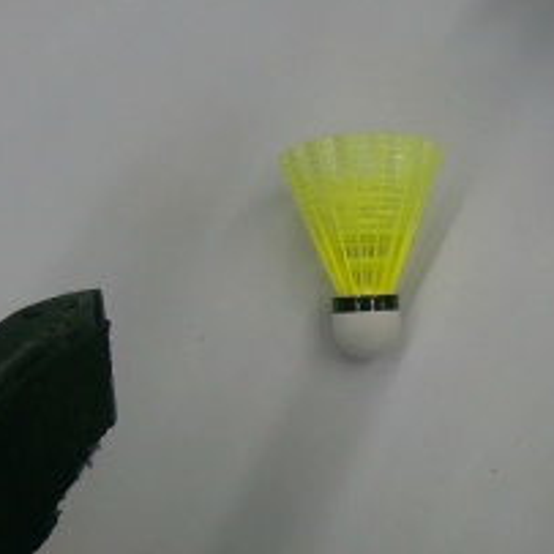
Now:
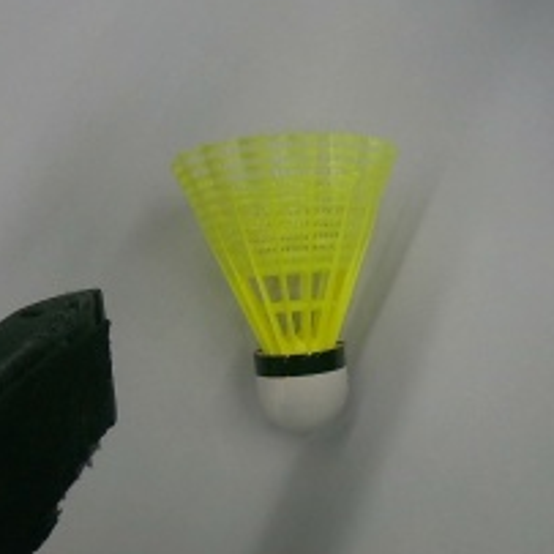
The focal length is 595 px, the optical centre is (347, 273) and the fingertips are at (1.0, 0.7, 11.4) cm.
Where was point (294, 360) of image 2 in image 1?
[363, 301]
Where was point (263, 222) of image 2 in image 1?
[346, 197]
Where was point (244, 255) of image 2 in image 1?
[331, 222]
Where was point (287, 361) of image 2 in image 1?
[357, 301]
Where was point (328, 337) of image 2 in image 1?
[389, 284]
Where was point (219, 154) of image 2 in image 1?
[318, 148]
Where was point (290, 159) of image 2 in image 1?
[369, 152]
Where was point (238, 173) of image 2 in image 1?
[331, 162]
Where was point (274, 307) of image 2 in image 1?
[350, 261]
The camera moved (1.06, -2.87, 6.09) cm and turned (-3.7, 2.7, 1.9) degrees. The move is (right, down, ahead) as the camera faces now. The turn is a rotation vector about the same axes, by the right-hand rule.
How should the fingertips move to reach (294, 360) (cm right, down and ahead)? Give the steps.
Match in image 1: (363, 301)
Lens distortion: small
Without the rotation = (363, 301) rotated by (3.7, -2.7, -1.9) degrees = (335, 262)
Shift in y = 262 - 360 = -98 px
Pixels from centre = 262 - 273 = -11 px
Depth = (focal length * move down - pixels from centre * move ahead) / shift = (595 * (-2.87) - (-11) * 6.09) / (-98) = (-1707.65 - (-66.99)) / (-98) = -1640.66 / (-98) = 16.7 cm
Right of the camera = (x - centre x) * depth / focal length = (294 - 347) * 16.7 / 595 = -1.5 cm
Down from the camera = (y - centre y) * depth / focal length = (360 - 273) * 16.7 / 595 = 2.4 cm
Offset = (right, down, depth) - fingertips = (-1.5, 2.4, 16.7) - (1.0, 0.7, 11.4) = (-2.5, 1.7, 5.3) cm
Between the fingers? no
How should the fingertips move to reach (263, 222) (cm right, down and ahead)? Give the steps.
Match in image 1: (346, 197)
Lens distortion: small
Without the rotation = (346, 197) rotated by (3.7, -2.7, -1.9) degrees = (315, 158)
Shift in y = 158 - 222 = -64 px
Pixels from centre = 158 - 273 = -115 px
Depth = (focal length * move down - pixels from centre * move ahead) / shift = (595 * (-2.87) - (-115) * 6.09) / (-64) = (-1707.65 - (-700.35)) / (-64) = -1007.3 / (-64) = 15.7 cm
Right of the camera = (x - centre x) * depth / focal length = (263 - 347) * 15.7 / 595 = -2.2 cm
Down from the camera = (y - centre y) * depth / focal length = (222 - 273) * 15.7 / 595 = -1.3 cm
Offset = (right, down, depth) - fingertips = (-2.2, -1.3, 15.7) - (1.0, 0.7, 11.4) = (-3.2, -2.0, 4.3) cm
Between the fingers? no
